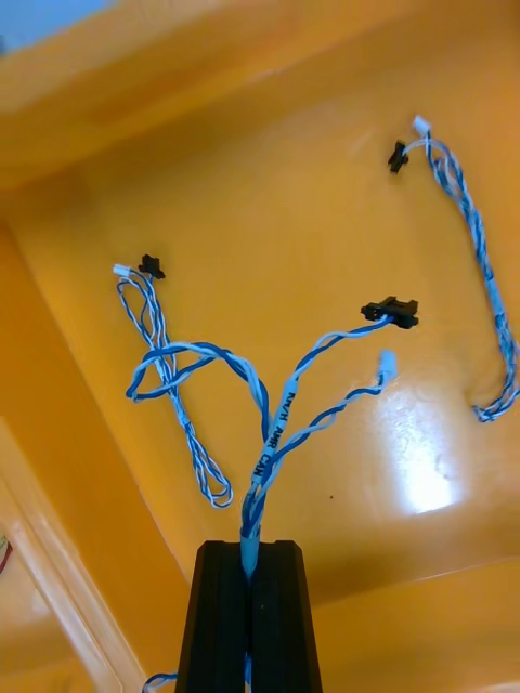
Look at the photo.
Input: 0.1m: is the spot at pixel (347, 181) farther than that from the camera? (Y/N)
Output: Y
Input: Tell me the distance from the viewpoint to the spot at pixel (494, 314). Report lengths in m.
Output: about 0.220m
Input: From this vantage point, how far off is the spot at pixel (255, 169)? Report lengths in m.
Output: about 0.211m
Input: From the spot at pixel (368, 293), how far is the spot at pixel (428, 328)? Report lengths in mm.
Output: about 37mm
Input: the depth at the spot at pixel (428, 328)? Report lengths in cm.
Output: about 22.5cm
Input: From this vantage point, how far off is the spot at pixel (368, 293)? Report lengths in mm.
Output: about 223mm
